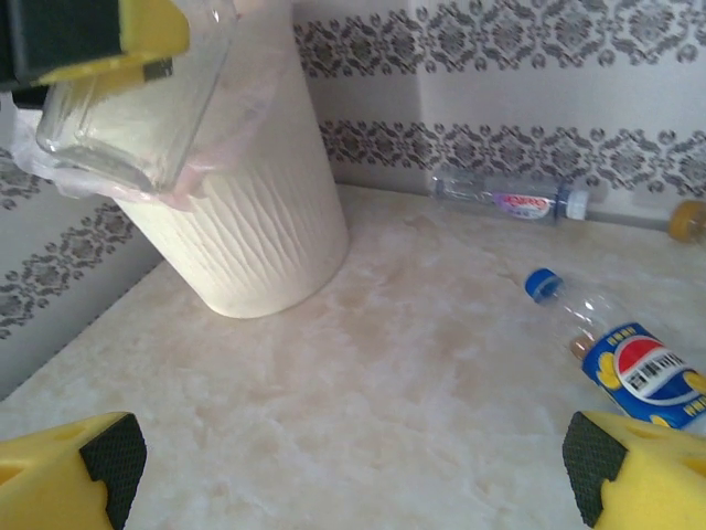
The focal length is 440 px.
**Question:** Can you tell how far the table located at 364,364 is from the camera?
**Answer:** It's about 440 mm away.

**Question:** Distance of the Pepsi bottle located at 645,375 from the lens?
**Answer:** About 297 mm from the camera.

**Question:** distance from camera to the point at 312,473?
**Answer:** The depth is 373 mm.

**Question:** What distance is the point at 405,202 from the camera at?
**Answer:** Maybe 621 mm.

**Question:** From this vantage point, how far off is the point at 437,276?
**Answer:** Around 500 mm.

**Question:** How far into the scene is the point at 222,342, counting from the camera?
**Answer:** The point at 222,342 sits about 519 mm away.

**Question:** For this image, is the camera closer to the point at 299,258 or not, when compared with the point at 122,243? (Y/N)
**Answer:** Y

